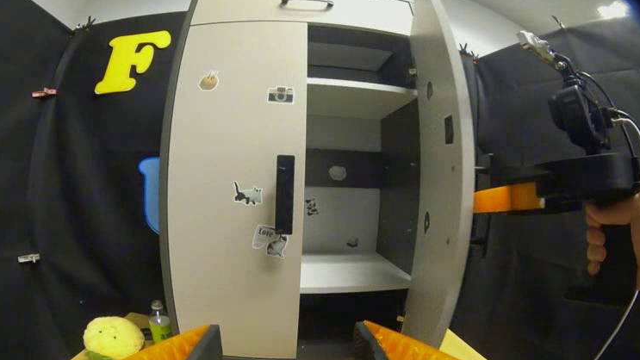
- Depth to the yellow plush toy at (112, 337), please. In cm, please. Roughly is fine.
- 44 centimetres
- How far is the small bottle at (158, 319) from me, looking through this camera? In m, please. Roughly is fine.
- 0.52 metres
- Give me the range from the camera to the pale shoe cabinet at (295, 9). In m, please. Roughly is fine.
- 0.48 metres
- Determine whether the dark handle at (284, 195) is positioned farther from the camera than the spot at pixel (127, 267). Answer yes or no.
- No
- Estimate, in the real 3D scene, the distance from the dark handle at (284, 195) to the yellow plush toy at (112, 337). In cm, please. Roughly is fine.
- 62 centimetres
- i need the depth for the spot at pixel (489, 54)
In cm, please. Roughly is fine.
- 94 centimetres
